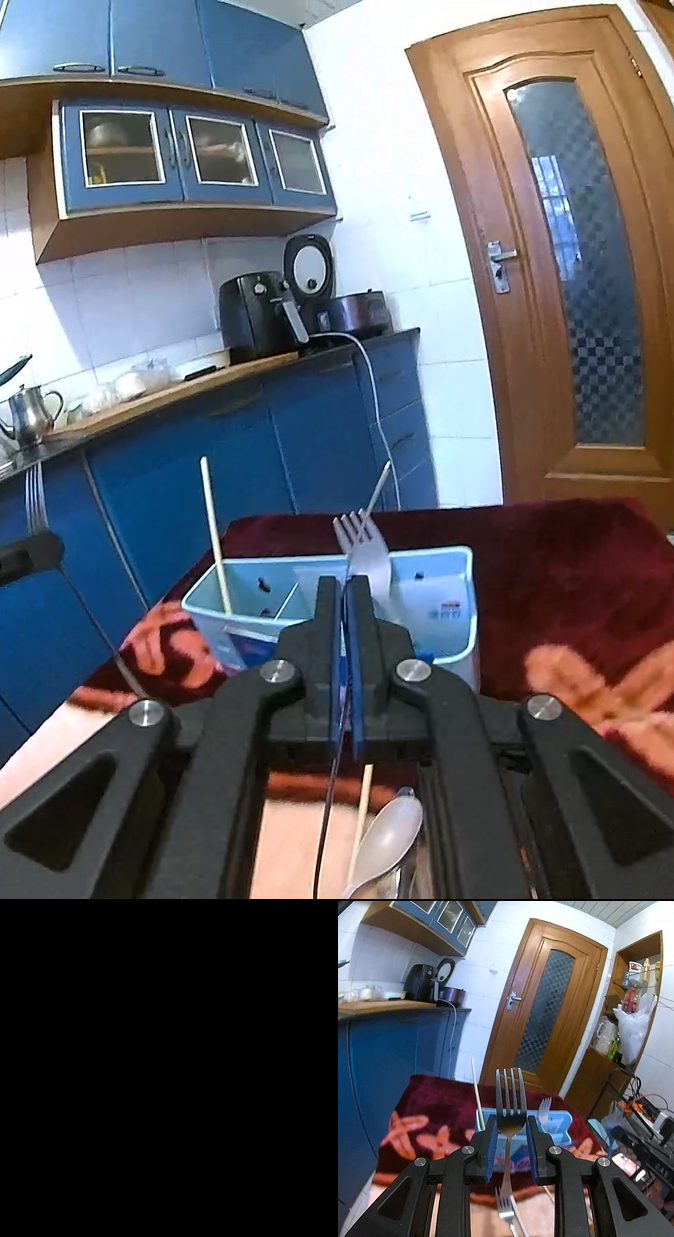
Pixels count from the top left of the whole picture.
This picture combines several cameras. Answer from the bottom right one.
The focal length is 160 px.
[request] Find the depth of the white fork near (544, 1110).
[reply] roughly 0.29 metres
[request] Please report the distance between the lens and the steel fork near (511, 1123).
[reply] roughly 0.12 metres
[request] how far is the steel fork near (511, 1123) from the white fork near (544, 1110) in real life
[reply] roughly 0.19 metres
